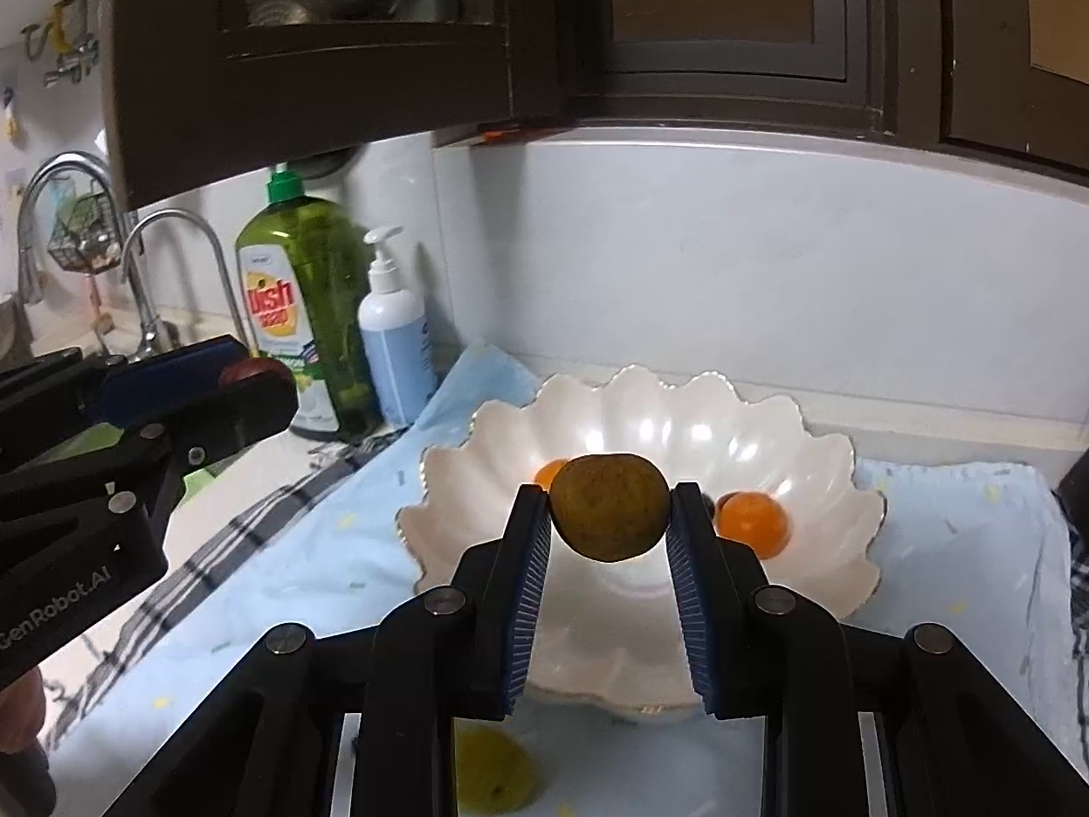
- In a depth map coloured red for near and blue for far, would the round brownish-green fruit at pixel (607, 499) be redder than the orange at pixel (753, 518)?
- Yes.
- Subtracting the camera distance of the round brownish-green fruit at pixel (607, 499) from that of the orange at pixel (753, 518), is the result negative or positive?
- Positive.
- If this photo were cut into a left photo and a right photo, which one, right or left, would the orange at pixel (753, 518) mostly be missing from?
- Left.
